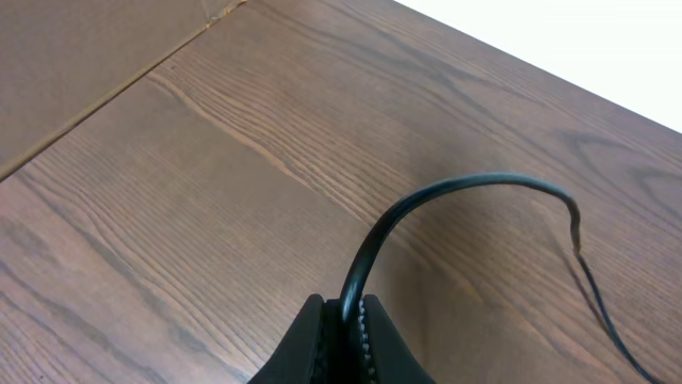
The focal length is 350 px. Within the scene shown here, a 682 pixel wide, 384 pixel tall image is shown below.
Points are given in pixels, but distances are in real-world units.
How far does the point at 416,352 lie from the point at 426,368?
0.016 metres

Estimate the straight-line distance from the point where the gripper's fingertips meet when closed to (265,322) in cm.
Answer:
26.8

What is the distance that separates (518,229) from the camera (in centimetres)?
38.6

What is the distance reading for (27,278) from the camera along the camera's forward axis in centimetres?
34.8

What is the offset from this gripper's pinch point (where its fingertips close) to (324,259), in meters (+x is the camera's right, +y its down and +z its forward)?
(-0.019, 0.037, 0.270)

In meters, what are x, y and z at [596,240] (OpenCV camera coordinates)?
(0.282, 0.054, 0.382)

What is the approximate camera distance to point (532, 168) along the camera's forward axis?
42.4cm

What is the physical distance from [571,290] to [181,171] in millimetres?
451

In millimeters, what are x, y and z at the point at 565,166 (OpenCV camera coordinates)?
(275, -32, 426)

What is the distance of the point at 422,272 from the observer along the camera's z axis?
1.186 ft

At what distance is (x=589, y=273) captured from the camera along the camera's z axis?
0.365 m

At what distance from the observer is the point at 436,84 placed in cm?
48.3

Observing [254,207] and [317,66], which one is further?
[317,66]

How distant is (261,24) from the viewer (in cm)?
53.1

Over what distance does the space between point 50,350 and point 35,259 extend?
98 mm

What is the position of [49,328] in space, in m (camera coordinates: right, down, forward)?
(-0.281, 0.130, 0.328)

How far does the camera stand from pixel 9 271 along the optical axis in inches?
13.81

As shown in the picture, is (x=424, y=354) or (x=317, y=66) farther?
(x=317, y=66)

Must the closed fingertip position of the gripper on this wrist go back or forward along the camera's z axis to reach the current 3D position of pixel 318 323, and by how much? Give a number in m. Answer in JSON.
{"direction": "back", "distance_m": 0.020}

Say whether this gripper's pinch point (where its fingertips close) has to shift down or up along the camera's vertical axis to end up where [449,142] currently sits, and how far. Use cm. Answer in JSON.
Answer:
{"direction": "up", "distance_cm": 9.7}

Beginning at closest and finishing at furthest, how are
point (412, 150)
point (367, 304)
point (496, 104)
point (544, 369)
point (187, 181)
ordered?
point (367, 304)
point (544, 369)
point (187, 181)
point (412, 150)
point (496, 104)

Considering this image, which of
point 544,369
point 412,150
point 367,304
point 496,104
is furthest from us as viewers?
point 496,104

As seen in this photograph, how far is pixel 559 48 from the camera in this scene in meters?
0.464

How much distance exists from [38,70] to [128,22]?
0.374 feet

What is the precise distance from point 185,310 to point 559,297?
1.240ft

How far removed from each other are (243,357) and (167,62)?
40.9 centimetres
